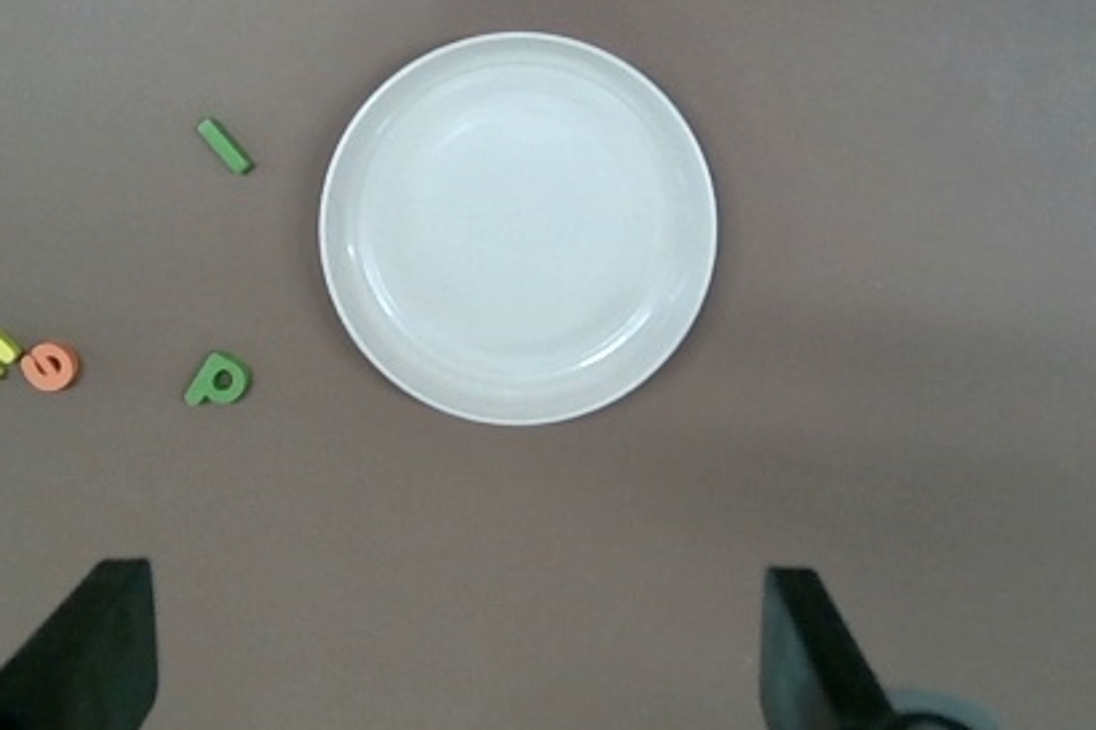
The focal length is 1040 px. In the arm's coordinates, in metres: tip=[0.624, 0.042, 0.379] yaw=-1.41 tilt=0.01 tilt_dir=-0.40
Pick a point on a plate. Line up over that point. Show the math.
Plate: at (519, 220)
Spot straight below the gripper: (503, 251)
Offset right in the picture ~ 0.009 m
Offset up in the picture ~ 0.017 m
Picture right, in the arm's axes = (cos(yaw), sin(yaw)) = (cos(-1.41), sin(-1.41)) = (0.160, -0.987)
Picture up, in the arm's axes = (-sin(yaw), cos(yaw)) = (0.987, 0.160)
Move = offset right * picture right + offset up * picture up = 0.009 * (0.160, -0.987) + 0.017 * (0.987, 0.160) = (0.018, -0.006) m
Target = tip + move = (0.624, 0.042) + (0.018, -0.006) = (0.642, 0.036) m
Distance to move = sqrt(0.018**2 + (-0.006)**2) = 0.019 m
Lined up before moving (within 0.02 m)? 0.019 < 0.02, so yes
